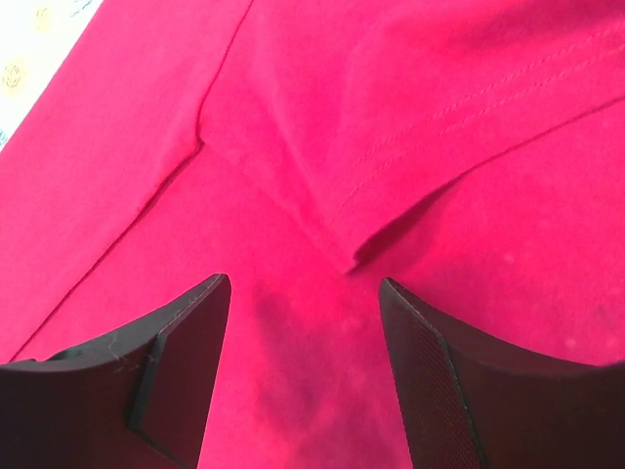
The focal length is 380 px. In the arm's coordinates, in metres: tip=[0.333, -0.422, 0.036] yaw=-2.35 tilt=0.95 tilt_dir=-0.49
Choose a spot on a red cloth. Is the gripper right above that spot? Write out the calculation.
Red cloth: pixel (311, 150)
Going straight down, the gripper lands at: (314, 281)
Offset right in the picture ≈ 0.005 m
Offset up in the picture ≈ 0.050 m
Picture right, in the arm's axes = (cos(yaw), sin(yaw)) = (cos(-2.35), sin(-2.35)) = (-0.703, -0.711)
Picture up, in the arm's axes = (-sin(yaw), cos(yaw)) = (0.711, -0.703)
Move = offset right × picture right + offset up × picture up = 0.005 × (-0.703, -0.711) + 0.050 × (0.711, -0.703) = (0.032, -0.039) m
Goal = tip + move = (0.333, -0.422) + (0.032, -0.039) = (0.365, -0.461) m
Length of the move = √(0.032² + (-0.039)²) = 0.050 m
Lined up (within 0.02 m)? 0.050 ≥ 0.02, so no
